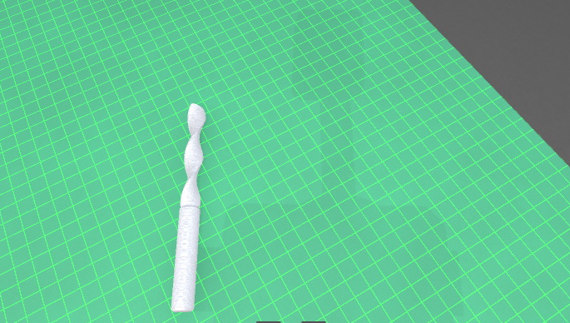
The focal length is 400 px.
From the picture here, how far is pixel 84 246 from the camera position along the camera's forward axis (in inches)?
7.69

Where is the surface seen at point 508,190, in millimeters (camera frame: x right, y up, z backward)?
(111, -14, -197)

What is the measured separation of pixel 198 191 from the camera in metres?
0.202

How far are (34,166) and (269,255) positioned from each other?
13.3cm

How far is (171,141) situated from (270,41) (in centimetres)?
8.6

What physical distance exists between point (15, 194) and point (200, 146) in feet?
0.314

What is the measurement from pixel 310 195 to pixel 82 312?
0.116 metres

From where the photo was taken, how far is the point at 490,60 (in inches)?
40.90

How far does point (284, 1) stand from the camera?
0.260 metres

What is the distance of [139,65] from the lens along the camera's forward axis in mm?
242

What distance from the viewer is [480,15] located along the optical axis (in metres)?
1.107

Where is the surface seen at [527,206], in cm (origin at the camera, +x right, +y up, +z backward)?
(11.8, -2.2, -19.3)

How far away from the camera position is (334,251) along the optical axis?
18.8 cm

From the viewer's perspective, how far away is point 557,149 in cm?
92.0

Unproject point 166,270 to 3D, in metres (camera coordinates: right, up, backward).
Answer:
(-0.055, -0.050, -0.189)

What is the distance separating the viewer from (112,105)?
230 mm

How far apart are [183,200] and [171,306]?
0.048 meters
